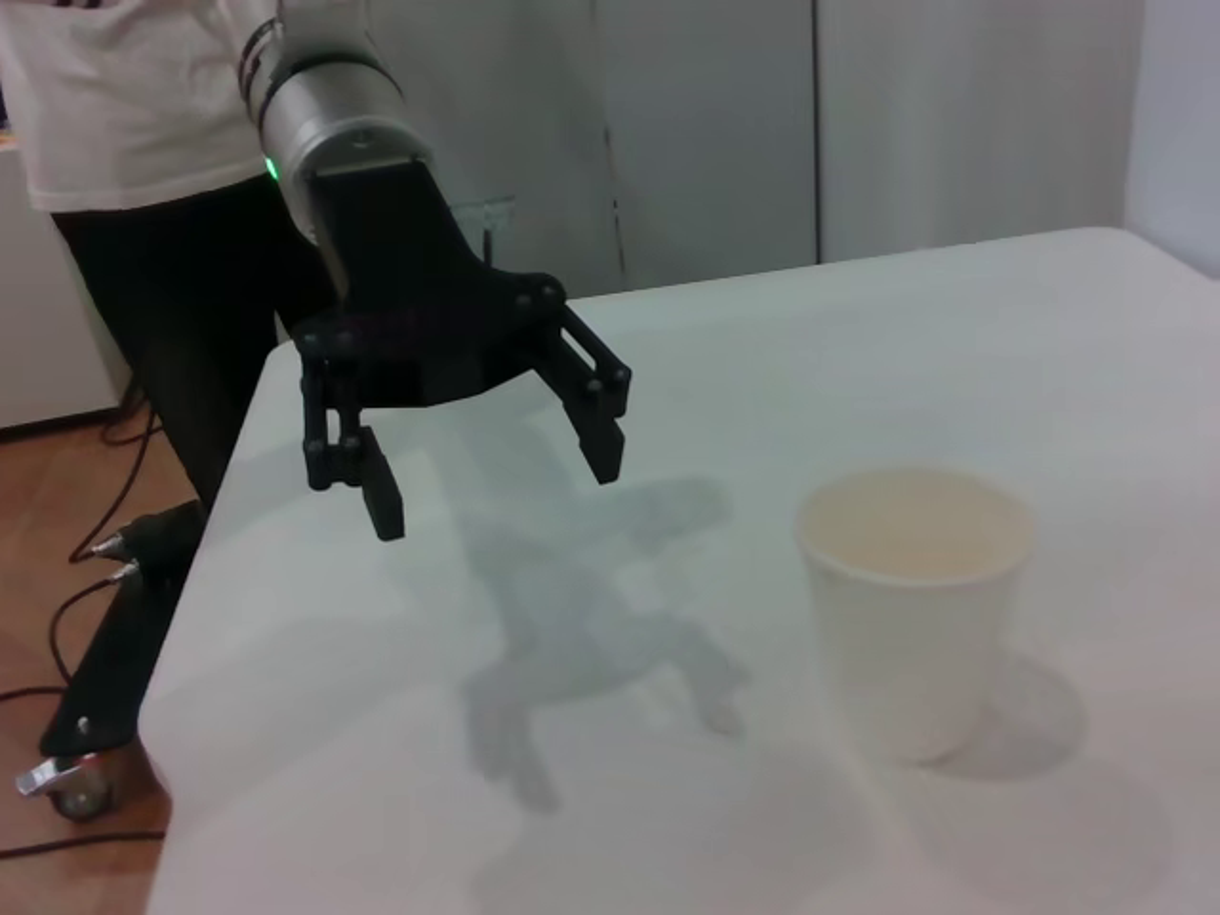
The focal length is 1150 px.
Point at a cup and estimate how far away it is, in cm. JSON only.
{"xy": [917, 553], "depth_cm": 39.7}
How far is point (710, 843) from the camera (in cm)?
37.5
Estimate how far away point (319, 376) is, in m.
0.397
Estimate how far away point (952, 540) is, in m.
0.389
